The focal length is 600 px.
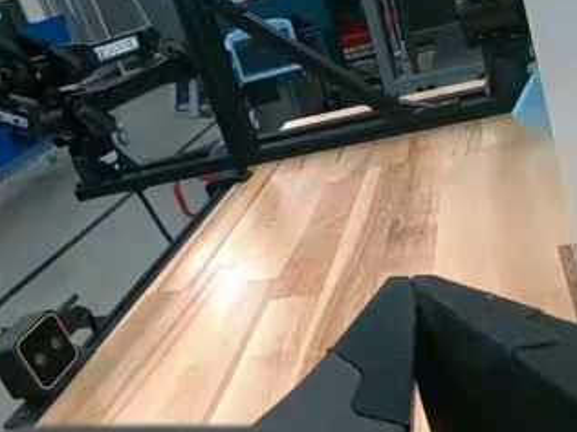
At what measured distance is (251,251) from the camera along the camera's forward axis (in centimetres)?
57.2

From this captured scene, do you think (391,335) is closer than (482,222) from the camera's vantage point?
Yes

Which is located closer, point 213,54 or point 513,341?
point 513,341

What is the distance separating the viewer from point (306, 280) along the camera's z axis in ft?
1.602

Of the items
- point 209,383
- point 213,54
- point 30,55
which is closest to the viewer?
point 209,383

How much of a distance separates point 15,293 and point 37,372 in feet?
8.409

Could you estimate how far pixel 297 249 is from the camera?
545 millimetres

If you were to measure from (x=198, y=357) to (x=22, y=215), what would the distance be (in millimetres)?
3829

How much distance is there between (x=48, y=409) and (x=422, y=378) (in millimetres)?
414

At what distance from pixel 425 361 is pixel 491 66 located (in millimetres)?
676

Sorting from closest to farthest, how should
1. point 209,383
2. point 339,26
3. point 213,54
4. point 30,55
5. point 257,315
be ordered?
point 209,383
point 257,315
point 213,54
point 30,55
point 339,26

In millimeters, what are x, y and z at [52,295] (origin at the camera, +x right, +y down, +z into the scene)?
(-991, 336, 2648)

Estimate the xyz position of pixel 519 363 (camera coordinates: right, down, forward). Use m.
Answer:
(0.025, 0.016, 0.061)

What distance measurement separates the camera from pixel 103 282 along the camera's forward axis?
2597 mm

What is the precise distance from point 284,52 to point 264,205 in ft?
0.678

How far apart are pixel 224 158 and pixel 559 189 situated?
469 mm

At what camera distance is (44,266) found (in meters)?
2.963

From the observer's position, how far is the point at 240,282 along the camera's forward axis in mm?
522

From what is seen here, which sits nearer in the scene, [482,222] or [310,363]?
[310,363]

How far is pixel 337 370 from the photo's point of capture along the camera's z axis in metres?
0.070

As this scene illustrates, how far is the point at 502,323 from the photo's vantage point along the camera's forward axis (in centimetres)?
7.5

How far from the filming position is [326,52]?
265.1 centimetres

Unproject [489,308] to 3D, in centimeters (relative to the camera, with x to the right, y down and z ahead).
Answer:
(2.9, 1.3, 8.3)
